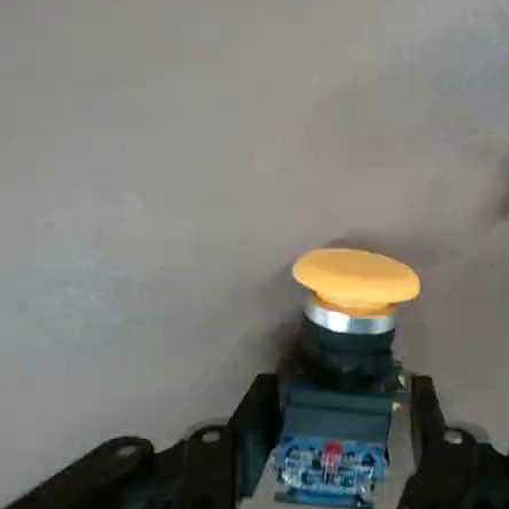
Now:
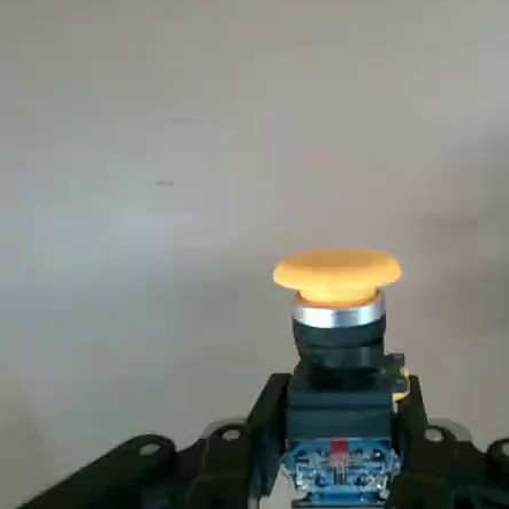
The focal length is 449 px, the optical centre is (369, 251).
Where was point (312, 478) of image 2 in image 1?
moved
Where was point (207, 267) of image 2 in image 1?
out of view
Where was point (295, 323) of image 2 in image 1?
moved
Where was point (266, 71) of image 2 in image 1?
out of view
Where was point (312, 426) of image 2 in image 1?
moved
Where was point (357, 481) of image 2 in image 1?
moved
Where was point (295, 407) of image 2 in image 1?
moved
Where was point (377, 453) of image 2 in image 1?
moved
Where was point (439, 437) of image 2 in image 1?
on the gripper
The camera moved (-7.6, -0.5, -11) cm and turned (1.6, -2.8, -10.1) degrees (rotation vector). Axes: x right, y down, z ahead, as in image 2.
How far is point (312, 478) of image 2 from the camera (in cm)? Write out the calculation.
In image 1: it moved, so can't triangulate
Depth ≈ 13.0 cm
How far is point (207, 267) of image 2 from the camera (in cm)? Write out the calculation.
In image 1: out of view, so can't triangulate
Depth ≈ 27.3 cm
